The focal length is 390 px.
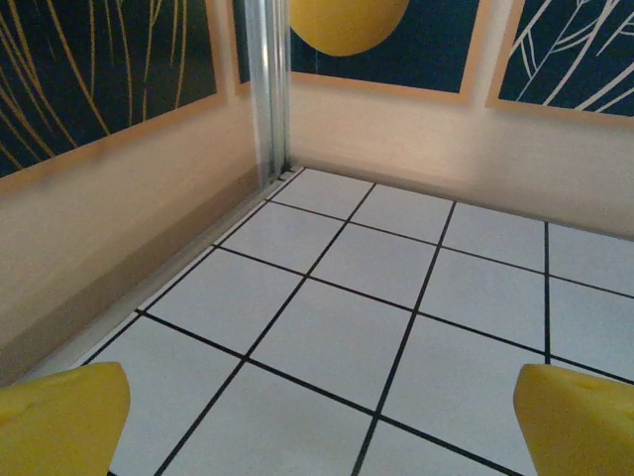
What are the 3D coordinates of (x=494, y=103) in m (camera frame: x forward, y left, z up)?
(0.427, -0.197, 0.150)

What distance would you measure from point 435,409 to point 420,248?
175 mm

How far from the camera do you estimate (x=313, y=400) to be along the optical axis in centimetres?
25.7

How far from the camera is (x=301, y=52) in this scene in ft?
1.62

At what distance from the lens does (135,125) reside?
14.16 inches

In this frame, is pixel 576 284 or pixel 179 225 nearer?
pixel 576 284

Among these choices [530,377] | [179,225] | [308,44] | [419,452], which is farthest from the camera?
[308,44]

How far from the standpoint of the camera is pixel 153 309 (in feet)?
1.05

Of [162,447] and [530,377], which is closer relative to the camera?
[530,377]

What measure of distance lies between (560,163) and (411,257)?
8.07 inches

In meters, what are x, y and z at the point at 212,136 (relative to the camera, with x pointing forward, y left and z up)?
(0.458, 0.120, 0.122)

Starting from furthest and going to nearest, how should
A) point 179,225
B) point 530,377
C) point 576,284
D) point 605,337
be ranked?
1. point 179,225
2. point 576,284
3. point 605,337
4. point 530,377

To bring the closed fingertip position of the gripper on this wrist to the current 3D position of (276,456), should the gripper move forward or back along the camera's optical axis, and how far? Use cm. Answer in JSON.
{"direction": "forward", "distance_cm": 13.4}

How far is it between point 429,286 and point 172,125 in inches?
11.74

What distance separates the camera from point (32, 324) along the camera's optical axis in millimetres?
309

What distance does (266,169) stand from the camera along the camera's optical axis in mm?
563

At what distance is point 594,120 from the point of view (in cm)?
39.3

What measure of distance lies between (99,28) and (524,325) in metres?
0.41

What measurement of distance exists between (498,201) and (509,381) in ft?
0.87

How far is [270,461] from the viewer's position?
0.739ft

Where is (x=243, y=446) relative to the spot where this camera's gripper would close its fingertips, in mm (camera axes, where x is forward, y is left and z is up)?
(138, 44, -89)

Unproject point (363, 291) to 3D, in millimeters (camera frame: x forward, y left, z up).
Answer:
(343, -42, -44)

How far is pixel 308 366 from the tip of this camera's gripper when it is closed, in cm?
19.3

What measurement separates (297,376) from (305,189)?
0.27 metres

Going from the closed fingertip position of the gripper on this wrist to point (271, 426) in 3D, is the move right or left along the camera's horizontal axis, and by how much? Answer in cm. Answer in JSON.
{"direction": "left", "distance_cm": 2.8}

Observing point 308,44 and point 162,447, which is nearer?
point 162,447

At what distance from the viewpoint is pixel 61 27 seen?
281mm
